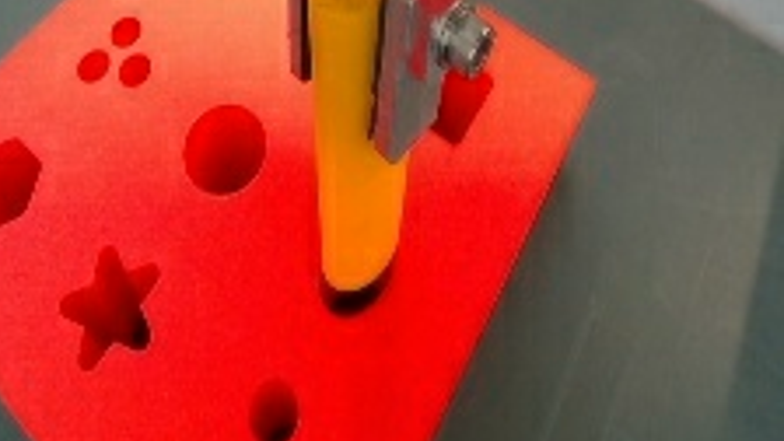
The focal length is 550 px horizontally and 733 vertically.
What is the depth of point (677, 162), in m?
0.287
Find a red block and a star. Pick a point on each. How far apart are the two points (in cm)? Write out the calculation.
Red block: at (148, 309), depth ≈ 20.4 cm
Star: at (110, 309), depth ≈ 22.1 cm
Gap across the image ≈ 2.1 cm
Depth gap = 22.1 - 20.4 = 1.7 cm
Distance = √(gap across the image² + depth gap²) = √(2.1² + 1.7²) = 2.7 cm
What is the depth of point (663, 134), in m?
0.294
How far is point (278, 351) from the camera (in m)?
0.197
